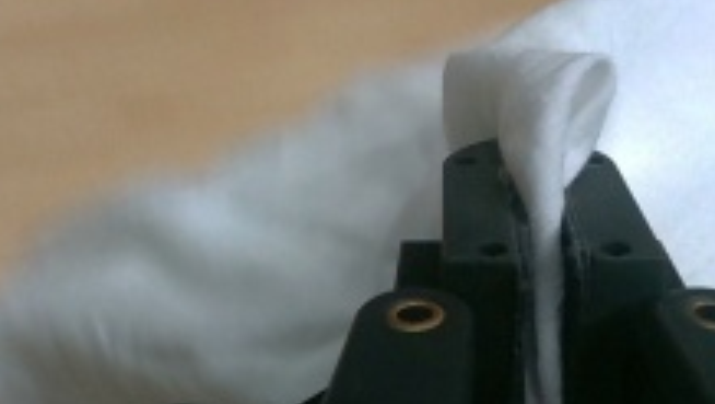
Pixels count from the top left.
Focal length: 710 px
Query: Distance from camera: which is greater, the spot at pixel [503, 110] or the spot at pixel [178, 149]?
Result: the spot at pixel [178, 149]
Query: Distance from camera: which is greater, the spot at pixel [280, 126] or the spot at pixel [539, 362]?
Result: the spot at pixel [280, 126]
Query: Distance from camera: which is greater, the spot at pixel [24, 73] or the spot at pixel [572, 205]?
Result: the spot at pixel [24, 73]
